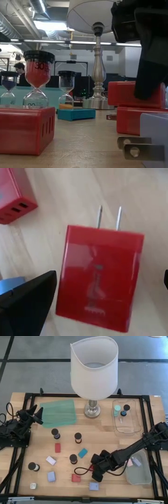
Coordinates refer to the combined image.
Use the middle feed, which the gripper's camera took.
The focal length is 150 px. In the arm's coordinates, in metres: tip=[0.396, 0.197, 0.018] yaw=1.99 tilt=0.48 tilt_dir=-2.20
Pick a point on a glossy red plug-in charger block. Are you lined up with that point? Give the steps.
Glossy red plug-in charger block: at (101, 277)
Spot straight below the gripper: (113, 277)
Error right in the picture ≈ -0.004 m
Error up in the picture ≈ 0.002 m
Picture right, in the arm's axes = (cos(yaw), sin(yaw)) = (cos(1.99), sin(1.99)) = (-0.407, 0.913)
Picture up, in the arm's axes = (-sin(yaw), cos(yaw)) = (-0.913, -0.407)
Move = error right * picture right + error up * picture up = -0.004 * (-0.407, 0.913) + 0.002 * (-0.913, -0.407) = (0.000, -0.004) m
Target = tip + move = (0.396, 0.197) + (0.000, -0.004) = (0.396, 0.193) m
Distance to move = sqrt(0.000^2 + (-0.004)^2) = 0.004 m
Lined up (within 0.02 m)? 0.004 < 0.02, so yes
